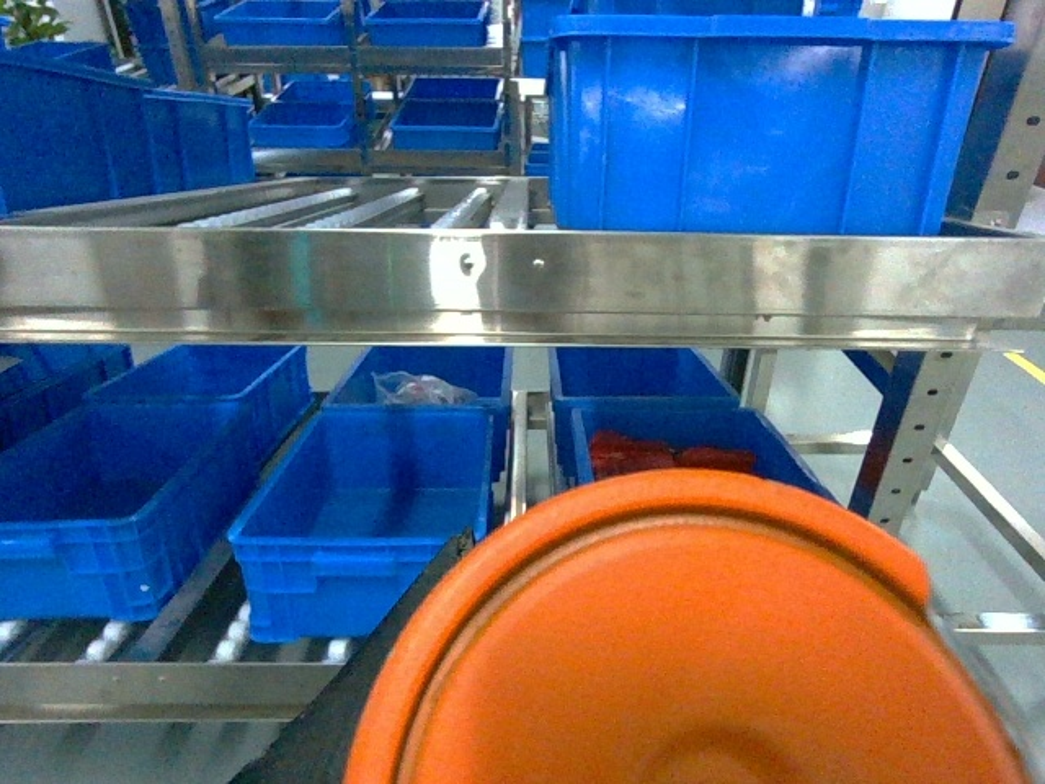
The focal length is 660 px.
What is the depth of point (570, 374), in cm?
166.2
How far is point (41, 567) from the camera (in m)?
0.86
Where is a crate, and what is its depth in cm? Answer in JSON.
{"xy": [376, 485], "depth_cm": 122.7}
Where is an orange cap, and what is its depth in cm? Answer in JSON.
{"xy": [691, 588], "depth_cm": 11.1}
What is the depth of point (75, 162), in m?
0.79
